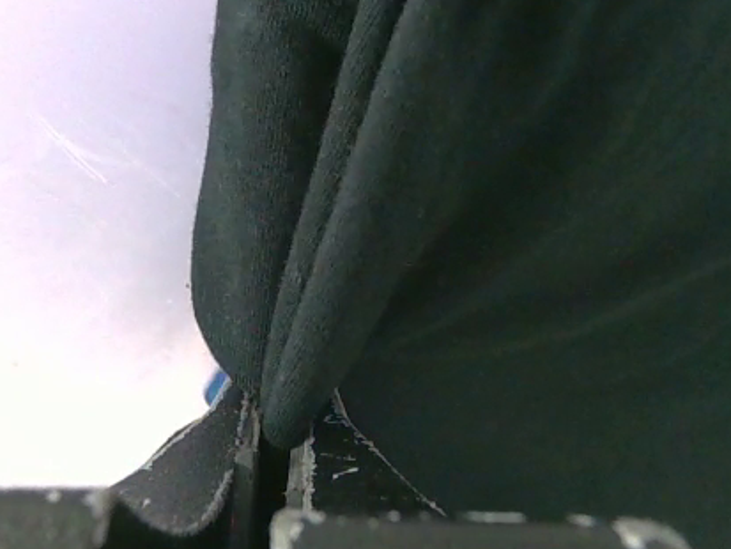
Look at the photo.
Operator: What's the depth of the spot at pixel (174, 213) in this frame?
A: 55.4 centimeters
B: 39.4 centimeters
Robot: B
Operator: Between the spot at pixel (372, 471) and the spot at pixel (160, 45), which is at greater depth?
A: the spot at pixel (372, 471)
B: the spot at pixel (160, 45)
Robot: B
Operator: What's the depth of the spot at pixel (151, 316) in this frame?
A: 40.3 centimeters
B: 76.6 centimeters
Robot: A
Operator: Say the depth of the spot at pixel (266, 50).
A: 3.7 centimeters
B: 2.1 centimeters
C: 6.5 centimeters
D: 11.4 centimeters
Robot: D
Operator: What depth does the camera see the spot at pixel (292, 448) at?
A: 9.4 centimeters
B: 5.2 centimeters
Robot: A
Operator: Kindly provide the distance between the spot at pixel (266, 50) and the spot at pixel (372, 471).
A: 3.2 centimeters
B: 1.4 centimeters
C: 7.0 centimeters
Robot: C
